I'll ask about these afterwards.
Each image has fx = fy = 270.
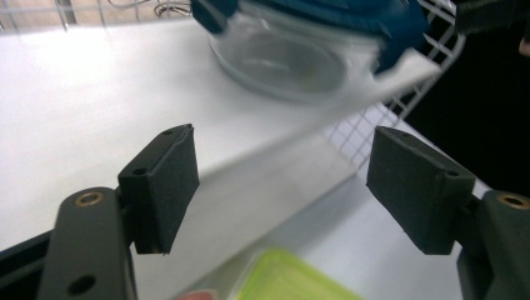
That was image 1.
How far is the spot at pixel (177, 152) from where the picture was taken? 8.8 centimetres.
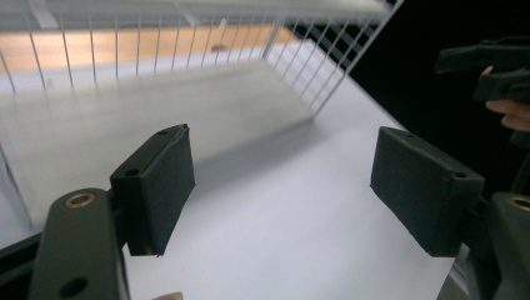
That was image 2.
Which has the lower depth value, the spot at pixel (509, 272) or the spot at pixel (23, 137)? The spot at pixel (509, 272).
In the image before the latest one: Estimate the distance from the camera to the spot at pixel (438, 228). 7.7 centimetres.
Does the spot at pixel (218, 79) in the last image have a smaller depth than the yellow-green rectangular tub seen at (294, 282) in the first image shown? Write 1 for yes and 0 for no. 0
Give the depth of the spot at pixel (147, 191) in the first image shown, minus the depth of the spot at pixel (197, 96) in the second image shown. -30.9 centimetres.
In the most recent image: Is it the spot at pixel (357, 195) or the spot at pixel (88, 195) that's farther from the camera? The spot at pixel (357, 195).
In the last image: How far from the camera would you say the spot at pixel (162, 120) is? 33.2 centimetres.
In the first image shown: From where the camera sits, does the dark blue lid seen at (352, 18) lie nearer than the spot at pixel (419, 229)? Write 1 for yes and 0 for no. 0
